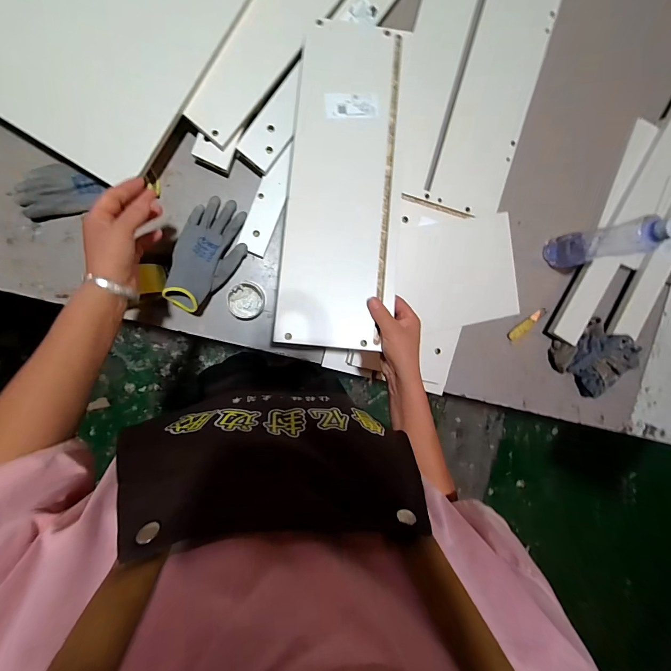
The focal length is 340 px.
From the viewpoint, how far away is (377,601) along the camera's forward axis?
0.206 metres

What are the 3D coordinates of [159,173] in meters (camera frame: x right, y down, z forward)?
(-0.294, -0.271, 0.572)

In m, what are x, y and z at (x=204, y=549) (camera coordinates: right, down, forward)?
(-0.083, 0.135, 0.217)

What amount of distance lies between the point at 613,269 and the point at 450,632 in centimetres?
76.3

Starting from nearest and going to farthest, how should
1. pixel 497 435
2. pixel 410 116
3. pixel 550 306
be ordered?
1. pixel 410 116
2. pixel 550 306
3. pixel 497 435

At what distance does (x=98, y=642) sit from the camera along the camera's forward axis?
0.174 m

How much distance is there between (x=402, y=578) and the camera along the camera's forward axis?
0.223 m

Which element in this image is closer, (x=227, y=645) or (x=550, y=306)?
(x=227, y=645)

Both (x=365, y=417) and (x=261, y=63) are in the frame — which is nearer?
(x=365, y=417)

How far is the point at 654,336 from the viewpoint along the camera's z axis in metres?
0.765

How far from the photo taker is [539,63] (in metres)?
0.636

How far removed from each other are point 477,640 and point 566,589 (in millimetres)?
2076

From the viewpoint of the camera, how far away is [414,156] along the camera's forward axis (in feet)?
2.061

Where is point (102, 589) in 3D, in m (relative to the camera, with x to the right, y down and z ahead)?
(-0.136, 0.148, 0.199)

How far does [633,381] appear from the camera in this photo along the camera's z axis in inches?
29.82

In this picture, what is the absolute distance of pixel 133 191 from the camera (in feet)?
1.370

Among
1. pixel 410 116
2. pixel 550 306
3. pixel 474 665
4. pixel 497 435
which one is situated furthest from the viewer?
pixel 497 435

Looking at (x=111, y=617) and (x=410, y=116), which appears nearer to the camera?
(x=111, y=617)

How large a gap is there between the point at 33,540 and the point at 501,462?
1659mm

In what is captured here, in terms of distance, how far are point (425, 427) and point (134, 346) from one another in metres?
1.217

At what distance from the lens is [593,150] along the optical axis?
710 mm

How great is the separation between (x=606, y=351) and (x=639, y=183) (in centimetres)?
35.1

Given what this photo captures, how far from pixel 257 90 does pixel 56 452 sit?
56.7cm
